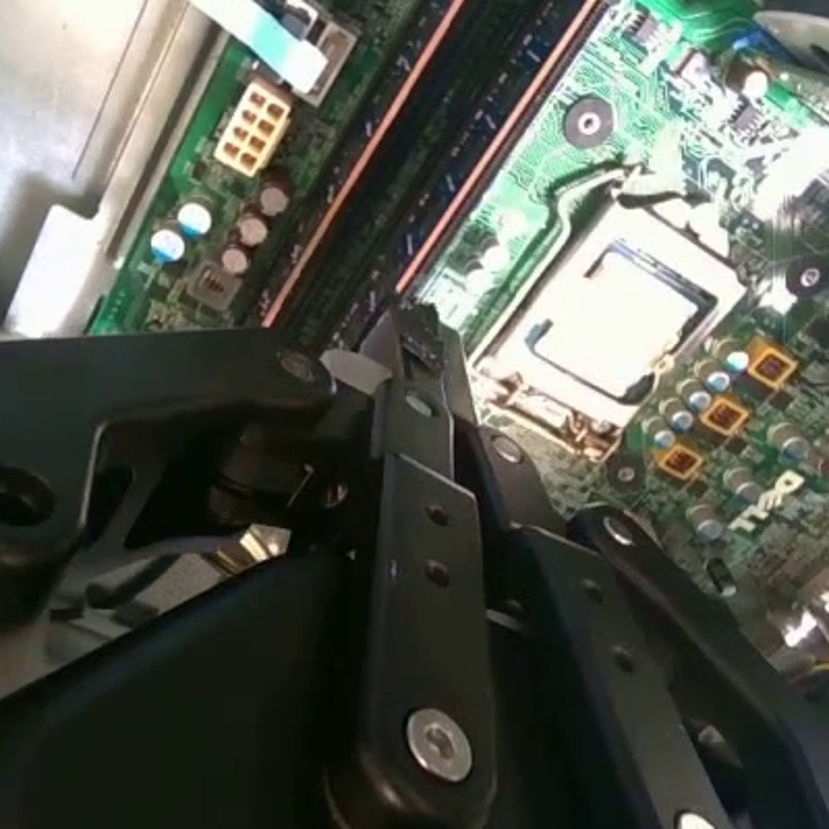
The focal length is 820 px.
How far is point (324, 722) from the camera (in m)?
0.069
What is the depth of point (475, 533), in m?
0.094
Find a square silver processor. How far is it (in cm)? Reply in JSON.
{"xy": [639, 291], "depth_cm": 21.1}
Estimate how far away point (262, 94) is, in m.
0.177
